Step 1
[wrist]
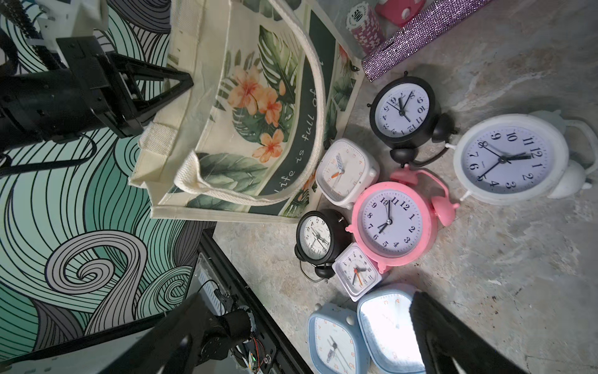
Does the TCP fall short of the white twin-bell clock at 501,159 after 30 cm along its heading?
no
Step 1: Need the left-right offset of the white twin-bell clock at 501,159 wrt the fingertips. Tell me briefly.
That's 20.6 cm to the right.
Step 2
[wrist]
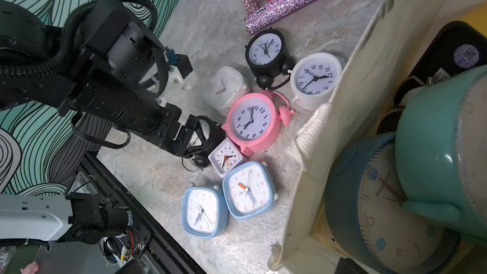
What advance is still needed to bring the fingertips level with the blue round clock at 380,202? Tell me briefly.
Something like 8.0 cm.
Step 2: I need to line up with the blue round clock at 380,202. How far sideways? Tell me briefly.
For the blue round clock at 380,202: 12.9 cm to the right.
